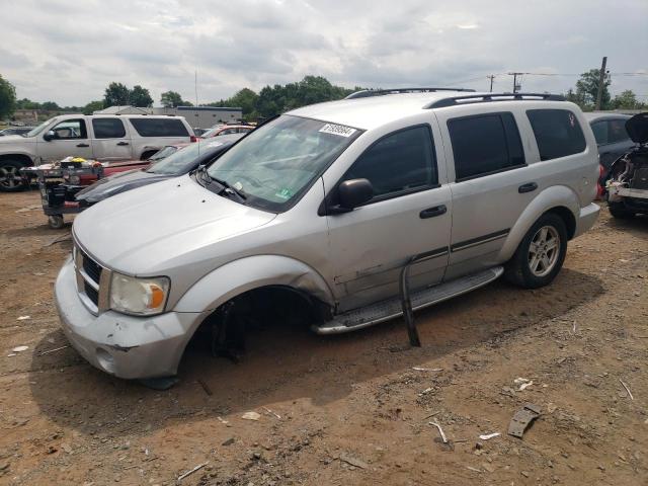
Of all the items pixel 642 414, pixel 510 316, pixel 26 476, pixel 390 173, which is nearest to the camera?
pixel 26 476

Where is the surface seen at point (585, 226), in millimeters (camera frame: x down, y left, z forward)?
(-173, -2714, 5133)

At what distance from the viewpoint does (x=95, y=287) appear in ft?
10.5

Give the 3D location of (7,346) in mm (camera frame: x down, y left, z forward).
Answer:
(815, 2485, 3887)

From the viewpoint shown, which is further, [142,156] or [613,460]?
[142,156]

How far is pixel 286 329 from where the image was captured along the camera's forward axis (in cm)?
412

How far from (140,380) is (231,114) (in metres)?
56.9

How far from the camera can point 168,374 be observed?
3.16 metres

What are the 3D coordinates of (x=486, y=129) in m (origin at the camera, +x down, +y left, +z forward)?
(-1.00, -1.42, 4.33)

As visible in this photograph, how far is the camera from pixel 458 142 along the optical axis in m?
4.12

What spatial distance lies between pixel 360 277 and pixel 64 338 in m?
2.44

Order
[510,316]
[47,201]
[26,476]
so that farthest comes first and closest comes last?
[47,201] > [510,316] > [26,476]

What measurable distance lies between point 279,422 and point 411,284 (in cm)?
161

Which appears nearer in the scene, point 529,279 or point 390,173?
point 390,173

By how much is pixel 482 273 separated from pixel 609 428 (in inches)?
70.2

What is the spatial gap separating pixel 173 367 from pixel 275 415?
2.35ft

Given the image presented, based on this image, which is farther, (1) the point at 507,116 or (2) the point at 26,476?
(1) the point at 507,116

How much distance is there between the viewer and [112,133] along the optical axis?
12.6 m

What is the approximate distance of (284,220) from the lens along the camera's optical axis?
3342mm

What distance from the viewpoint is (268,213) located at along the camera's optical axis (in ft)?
11.2

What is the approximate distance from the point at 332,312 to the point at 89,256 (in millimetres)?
1721

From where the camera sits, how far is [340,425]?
2.96 metres

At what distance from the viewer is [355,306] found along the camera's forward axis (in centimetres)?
379
